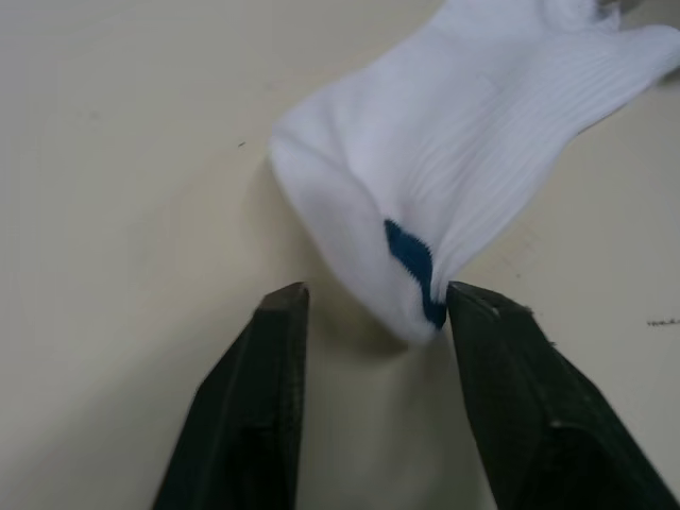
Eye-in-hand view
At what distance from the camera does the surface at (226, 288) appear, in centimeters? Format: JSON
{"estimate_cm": 10.7}
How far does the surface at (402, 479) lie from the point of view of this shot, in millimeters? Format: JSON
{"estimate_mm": 90}
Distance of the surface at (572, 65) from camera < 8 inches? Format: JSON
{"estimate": true}
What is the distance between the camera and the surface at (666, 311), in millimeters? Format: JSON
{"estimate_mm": 123}
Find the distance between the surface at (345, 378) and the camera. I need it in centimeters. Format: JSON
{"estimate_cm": 9.9}
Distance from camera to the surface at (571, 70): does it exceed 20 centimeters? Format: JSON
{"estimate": false}
